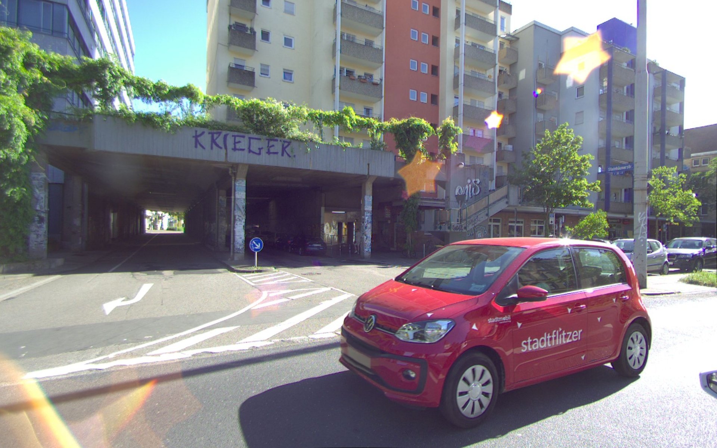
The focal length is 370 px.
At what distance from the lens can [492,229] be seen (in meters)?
32.9

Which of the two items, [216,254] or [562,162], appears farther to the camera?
[562,162]

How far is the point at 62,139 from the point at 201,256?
8336 millimetres

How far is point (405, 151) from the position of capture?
23.6 meters

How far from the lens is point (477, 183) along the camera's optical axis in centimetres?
2532

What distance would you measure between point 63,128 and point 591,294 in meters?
19.6

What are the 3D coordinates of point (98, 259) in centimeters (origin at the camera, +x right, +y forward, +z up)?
(-1412, 1971, -168)

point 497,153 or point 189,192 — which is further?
point 497,153

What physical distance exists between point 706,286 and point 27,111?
24810mm

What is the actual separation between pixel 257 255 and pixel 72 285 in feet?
38.9

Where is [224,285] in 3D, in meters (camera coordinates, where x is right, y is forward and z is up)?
(-4.00, 10.81, -1.65)

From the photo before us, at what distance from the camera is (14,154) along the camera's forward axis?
13.7 metres

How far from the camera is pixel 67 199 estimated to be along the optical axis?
81.3 ft

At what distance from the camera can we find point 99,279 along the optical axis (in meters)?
11.8

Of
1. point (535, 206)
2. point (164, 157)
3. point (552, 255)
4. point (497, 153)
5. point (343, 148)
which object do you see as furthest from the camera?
point (497, 153)

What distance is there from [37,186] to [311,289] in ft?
46.0

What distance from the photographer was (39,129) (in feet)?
48.9

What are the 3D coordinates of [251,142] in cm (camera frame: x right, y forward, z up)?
(-555, 1865, 411)

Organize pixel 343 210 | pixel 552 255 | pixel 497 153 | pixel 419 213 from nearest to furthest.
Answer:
1. pixel 552 255
2. pixel 419 213
3. pixel 343 210
4. pixel 497 153

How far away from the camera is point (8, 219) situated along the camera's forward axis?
13729 millimetres

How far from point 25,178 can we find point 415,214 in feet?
64.5

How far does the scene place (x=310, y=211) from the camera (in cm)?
3141

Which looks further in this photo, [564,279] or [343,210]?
[343,210]
